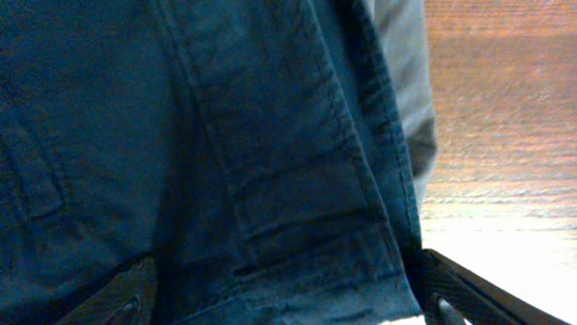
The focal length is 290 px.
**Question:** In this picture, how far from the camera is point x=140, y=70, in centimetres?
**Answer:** ~11.4 cm

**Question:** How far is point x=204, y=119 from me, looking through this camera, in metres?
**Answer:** ~0.114 m

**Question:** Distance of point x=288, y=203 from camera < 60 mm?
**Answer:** No

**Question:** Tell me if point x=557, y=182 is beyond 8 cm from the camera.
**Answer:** Yes

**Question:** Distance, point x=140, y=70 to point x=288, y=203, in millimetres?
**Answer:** ~78 mm

